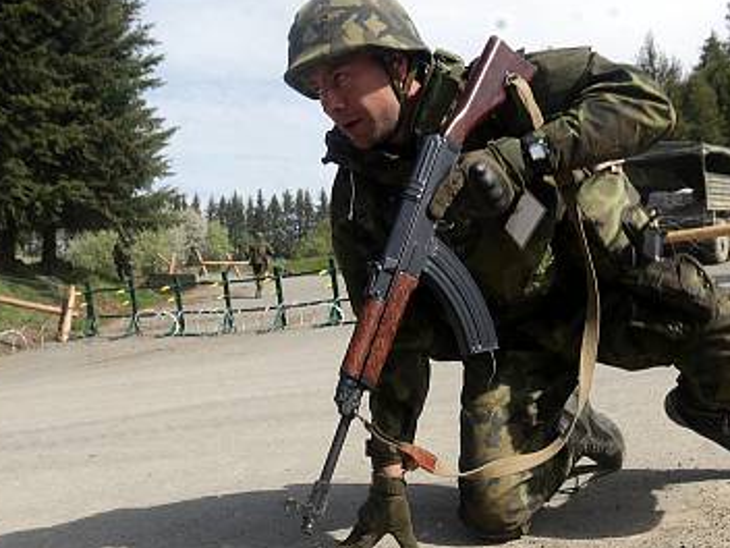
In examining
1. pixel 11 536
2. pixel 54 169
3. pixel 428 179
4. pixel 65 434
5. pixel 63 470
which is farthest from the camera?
pixel 54 169

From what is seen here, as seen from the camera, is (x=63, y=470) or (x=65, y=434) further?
(x=65, y=434)

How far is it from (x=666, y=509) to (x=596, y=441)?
1.38 ft

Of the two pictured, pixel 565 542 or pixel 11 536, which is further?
pixel 11 536

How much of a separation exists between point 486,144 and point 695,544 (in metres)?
1.34

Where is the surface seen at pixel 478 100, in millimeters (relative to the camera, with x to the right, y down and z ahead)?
(345, -524, 2949)

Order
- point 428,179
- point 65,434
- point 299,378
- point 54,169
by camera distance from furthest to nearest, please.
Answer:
point 54,169, point 299,378, point 65,434, point 428,179

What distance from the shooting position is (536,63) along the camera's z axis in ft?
10.6

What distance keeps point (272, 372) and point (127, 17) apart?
959 inches

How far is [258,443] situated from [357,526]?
7.60 feet

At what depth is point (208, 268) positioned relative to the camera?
54766 millimetres

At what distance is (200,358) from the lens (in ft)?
40.8

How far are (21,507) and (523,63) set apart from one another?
8.94ft

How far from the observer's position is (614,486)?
3437 mm

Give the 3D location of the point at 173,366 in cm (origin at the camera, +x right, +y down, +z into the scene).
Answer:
(-228, 111, 1162)

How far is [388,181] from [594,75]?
74cm

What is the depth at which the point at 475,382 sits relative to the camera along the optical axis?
3.14 m

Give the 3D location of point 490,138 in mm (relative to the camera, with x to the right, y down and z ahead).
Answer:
(410, -440, 3151)

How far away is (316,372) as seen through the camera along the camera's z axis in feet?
29.1

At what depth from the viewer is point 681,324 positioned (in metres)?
3.10

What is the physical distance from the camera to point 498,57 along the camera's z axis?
3035 millimetres

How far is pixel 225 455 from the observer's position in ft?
15.9

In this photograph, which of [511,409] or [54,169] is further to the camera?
[54,169]
